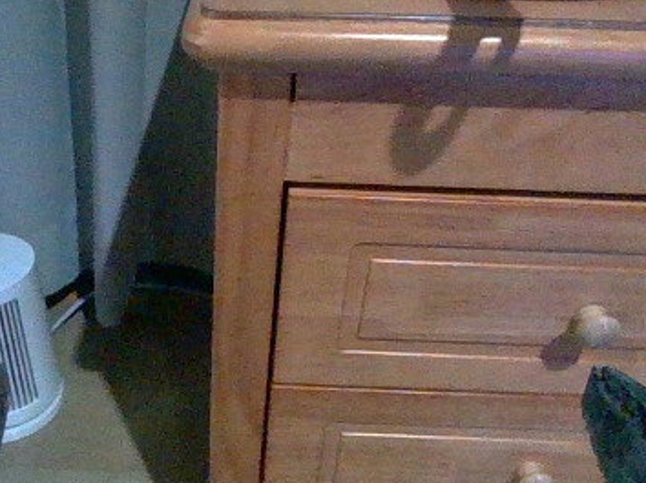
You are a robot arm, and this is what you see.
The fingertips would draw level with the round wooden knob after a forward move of 27 centimetres.
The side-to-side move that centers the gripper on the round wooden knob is 21 centimetres right.
